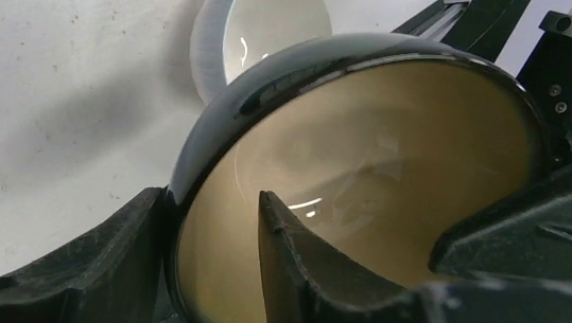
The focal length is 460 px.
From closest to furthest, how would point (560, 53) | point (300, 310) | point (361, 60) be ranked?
point (300, 310)
point (361, 60)
point (560, 53)

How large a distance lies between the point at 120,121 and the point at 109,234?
0.203m

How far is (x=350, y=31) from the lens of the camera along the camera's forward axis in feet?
1.609

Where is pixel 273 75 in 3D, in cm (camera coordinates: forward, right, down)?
(12.0, -0.4, -2.2)

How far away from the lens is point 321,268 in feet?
0.277

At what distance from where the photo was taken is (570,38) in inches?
8.48

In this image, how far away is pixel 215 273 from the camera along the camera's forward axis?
0.502 feet

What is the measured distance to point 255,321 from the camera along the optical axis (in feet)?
0.532

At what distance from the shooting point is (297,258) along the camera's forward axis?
8.8cm

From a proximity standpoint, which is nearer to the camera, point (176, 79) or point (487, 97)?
point (487, 97)

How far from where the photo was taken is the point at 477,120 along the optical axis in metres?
0.146

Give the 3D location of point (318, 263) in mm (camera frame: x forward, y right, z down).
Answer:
(87, 6, 19)

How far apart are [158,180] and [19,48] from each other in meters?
0.129

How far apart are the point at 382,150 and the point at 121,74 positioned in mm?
184

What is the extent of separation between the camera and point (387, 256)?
0.180 m

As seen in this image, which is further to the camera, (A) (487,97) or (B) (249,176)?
(B) (249,176)

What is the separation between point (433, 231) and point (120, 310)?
121 mm

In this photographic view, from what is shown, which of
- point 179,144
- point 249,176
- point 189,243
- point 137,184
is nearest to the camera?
point 189,243

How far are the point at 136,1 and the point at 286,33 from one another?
0.117 meters

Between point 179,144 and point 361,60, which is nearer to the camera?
point 361,60

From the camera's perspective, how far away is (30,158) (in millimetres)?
241

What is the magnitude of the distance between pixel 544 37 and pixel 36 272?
235mm

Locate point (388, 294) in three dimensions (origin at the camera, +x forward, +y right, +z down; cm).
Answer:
(7.3, 1.5, 2.0)
